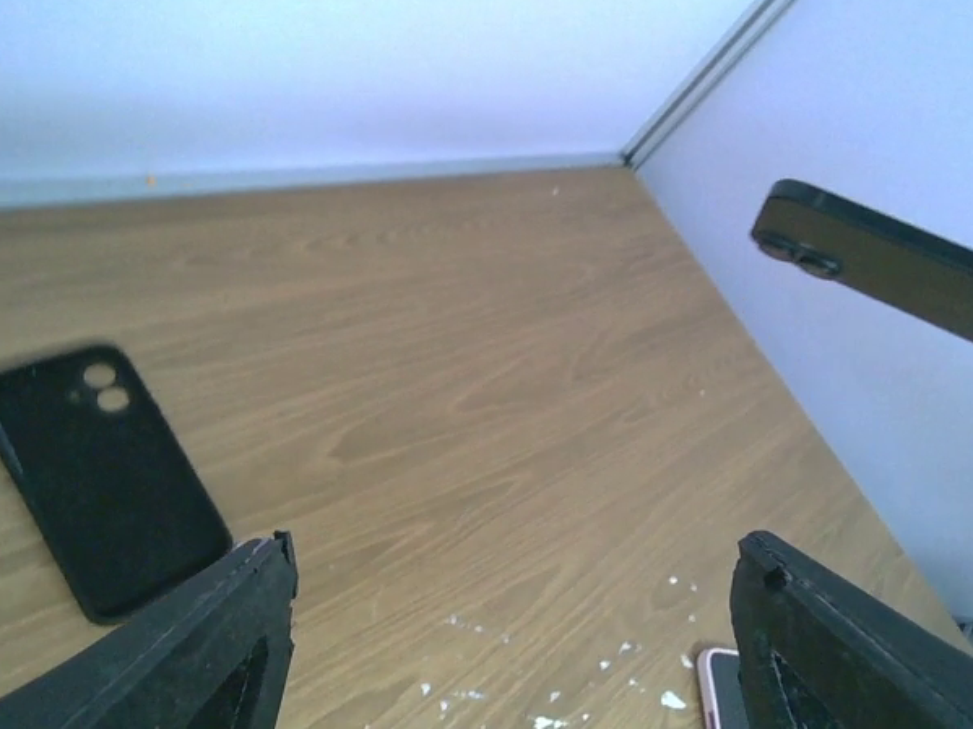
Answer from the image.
Distance, please: fingertips to the phone near (121, 505). Measure in mm. 329
